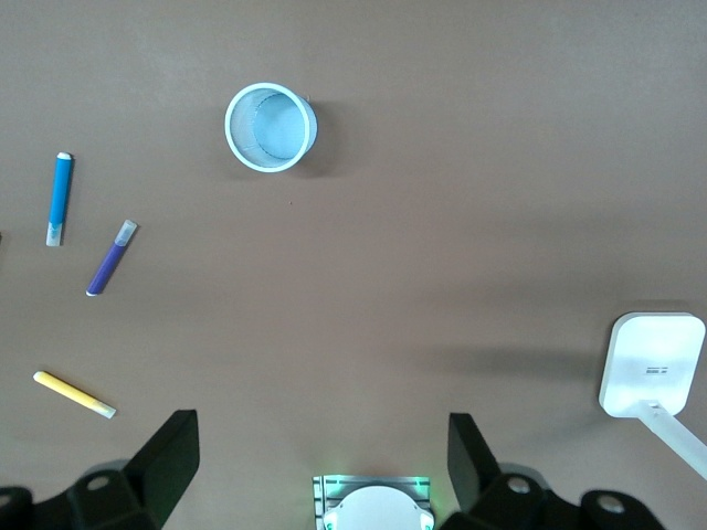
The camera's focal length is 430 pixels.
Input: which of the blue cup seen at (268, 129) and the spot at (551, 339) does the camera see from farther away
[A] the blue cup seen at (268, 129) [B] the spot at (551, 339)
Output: B
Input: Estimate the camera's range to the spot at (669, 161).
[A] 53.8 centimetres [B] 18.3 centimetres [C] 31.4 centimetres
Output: A
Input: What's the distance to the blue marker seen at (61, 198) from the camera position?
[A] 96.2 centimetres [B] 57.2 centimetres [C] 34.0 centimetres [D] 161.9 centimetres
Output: B
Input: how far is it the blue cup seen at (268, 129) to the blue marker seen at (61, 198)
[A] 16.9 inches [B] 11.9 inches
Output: B
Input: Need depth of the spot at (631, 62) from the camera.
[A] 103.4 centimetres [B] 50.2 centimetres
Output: B
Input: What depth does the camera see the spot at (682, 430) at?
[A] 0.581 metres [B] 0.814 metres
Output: A
